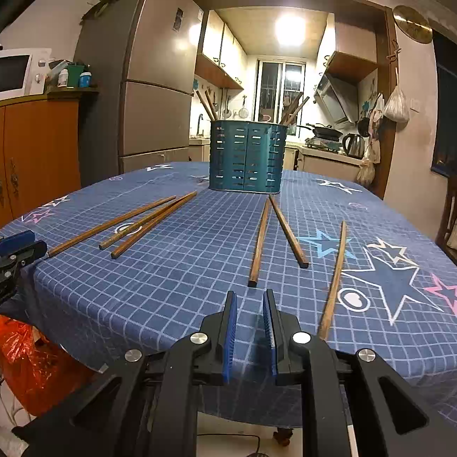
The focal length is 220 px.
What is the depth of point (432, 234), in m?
1.238
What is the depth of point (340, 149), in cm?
180.1
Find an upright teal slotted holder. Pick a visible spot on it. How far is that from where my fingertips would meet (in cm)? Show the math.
Where the fingertips would meet: at (249, 299), depth ≈ 12.9 cm
Upright teal slotted holder: at (247, 156), depth ≈ 38.8 cm
Ahead = object depth − fingertip depth = 38.8 − 12.9 = 25.9 cm
Right of the fingertips ≈ -0.2 cm
Down from the fingertips ≈ -19.3 cm
Distance = √(ahead² + right² + down²) = √(25.9² + (-0.2)² + (-19.3)²) = 32.3 cm
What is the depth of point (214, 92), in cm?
269.7
